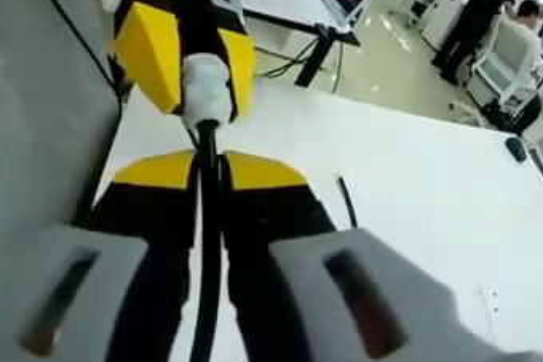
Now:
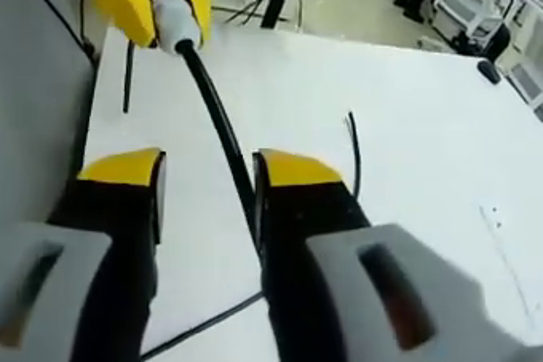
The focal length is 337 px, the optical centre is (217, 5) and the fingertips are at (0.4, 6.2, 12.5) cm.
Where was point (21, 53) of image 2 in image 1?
[46, 86]
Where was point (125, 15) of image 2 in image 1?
[149, 73]
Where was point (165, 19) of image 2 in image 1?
[193, 89]
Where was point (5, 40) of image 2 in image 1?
[30, 72]
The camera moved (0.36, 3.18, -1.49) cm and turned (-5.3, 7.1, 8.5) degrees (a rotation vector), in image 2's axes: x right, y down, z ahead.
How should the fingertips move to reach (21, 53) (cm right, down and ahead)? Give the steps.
Match in image 1: (46, 86)
Lens distortion: too large to triangulate
Depth by eye ≈ 28.7 cm
Right of the camera ≈ -19.0 cm
Down from the camera ≈ 4.7 cm
Offset = (right, down, depth) - fingertips = (-19.0, 4.7, 28.7) - (0.4, 6.2, 12.5) = (-19.4, -1.5, 16.2) cm
Would the fingertips close on that exact spot? no
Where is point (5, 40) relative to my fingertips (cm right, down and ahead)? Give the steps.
Match in image 1: (30, 72)
Lens distortion: too large to triangulate
Depth by eye ≈ 26.4 cm
Right of the camera ≈ -19.3 cm
Down from the camera ≈ 3.3 cm
Offset = (right, down, depth) - fingertips = (-19.3, 3.3, 26.4) - (0.4, 6.2, 12.5) = (-19.7, -2.9, 13.9) cm
Would the fingertips close on that exact spot? no
